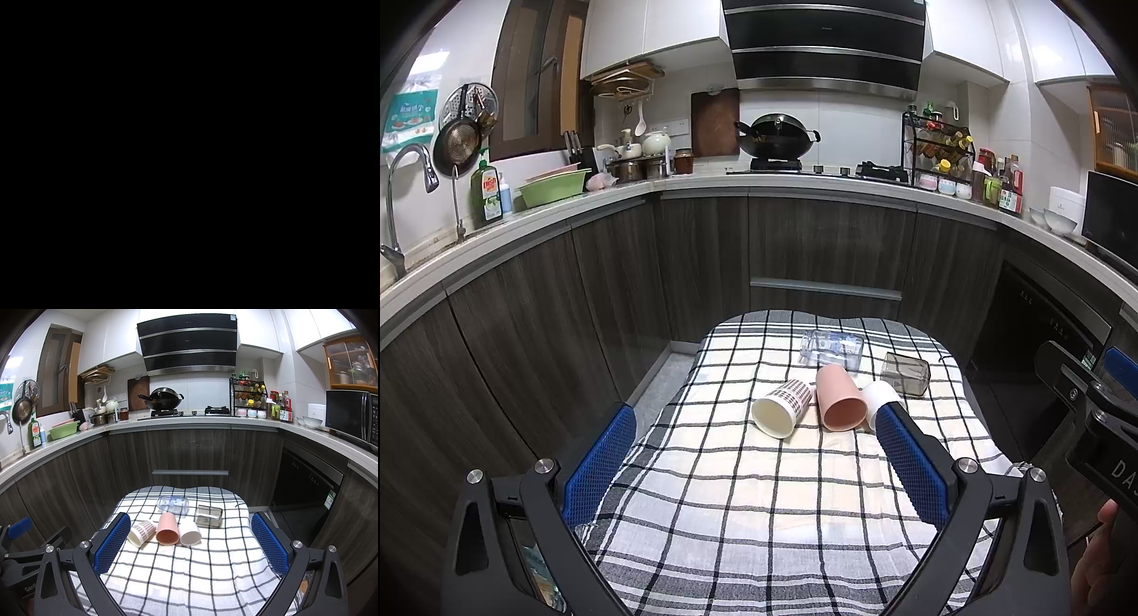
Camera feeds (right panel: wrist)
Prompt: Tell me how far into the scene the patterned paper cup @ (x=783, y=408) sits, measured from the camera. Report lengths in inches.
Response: The depth is 15.8in.

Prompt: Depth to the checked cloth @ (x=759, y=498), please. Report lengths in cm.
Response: About 33.3cm.

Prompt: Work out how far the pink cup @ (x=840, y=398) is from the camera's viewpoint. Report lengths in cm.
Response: About 40.6cm.

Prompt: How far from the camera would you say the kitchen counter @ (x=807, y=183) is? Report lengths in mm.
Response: 866mm, roughly.

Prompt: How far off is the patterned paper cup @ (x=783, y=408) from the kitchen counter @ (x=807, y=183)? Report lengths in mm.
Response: Around 752mm, point to point.

